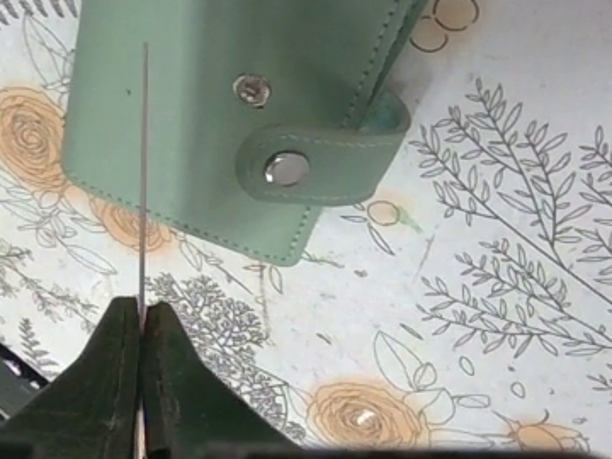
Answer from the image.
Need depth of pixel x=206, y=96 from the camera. Maybe 181mm.
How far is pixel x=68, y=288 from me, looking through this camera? Roughly 268mm.
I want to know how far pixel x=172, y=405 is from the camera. 87mm.
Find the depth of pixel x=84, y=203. The depth is 240mm.
